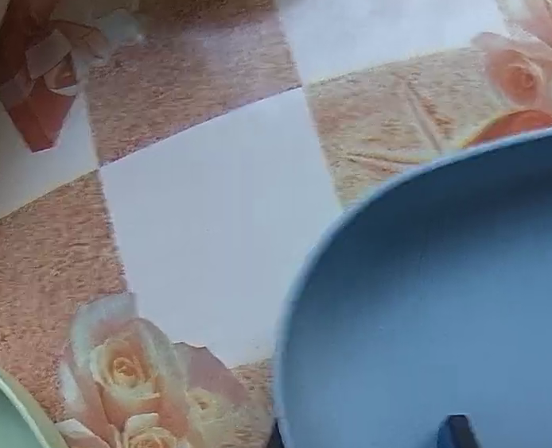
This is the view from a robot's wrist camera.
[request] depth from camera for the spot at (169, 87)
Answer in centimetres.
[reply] Roughly 14.0 cm.
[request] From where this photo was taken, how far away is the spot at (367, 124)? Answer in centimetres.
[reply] The camera is 13.2 cm from the spot at (367, 124).
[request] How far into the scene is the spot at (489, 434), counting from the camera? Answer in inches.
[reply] About 4.6 in from the camera.
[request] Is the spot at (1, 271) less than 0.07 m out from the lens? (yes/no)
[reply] no
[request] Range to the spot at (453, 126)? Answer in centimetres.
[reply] About 12.9 cm from the camera.
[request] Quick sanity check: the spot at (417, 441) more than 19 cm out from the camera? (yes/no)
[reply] no
